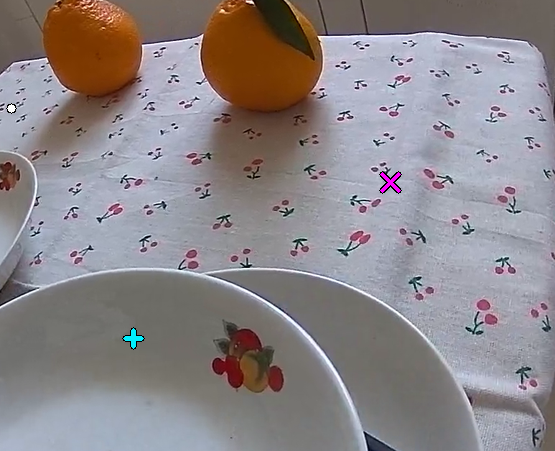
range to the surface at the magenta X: 28.7cm.
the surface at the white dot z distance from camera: 48.1cm.
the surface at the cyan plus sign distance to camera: 16.0cm.
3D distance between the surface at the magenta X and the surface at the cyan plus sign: 17.6cm.
